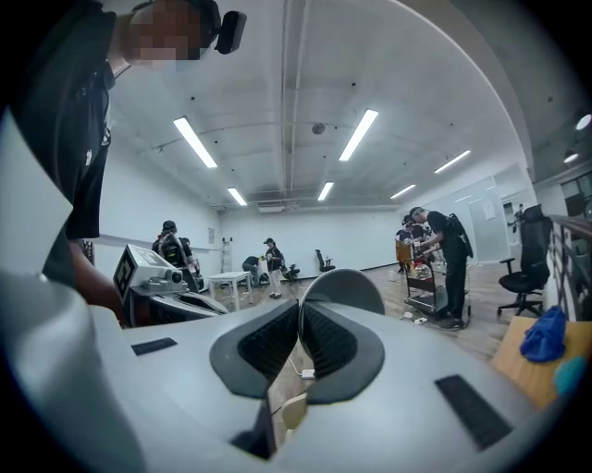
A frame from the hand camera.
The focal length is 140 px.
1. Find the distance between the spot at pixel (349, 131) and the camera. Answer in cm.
278.0 centimeters
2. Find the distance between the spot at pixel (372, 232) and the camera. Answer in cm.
593.9 centimeters
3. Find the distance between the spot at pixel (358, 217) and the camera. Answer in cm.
601.7 centimeters
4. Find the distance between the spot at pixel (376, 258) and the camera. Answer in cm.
580.3 centimeters
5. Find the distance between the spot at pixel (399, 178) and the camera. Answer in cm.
474.7 centimeters
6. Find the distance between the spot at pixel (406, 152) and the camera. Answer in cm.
335.7 centimeters
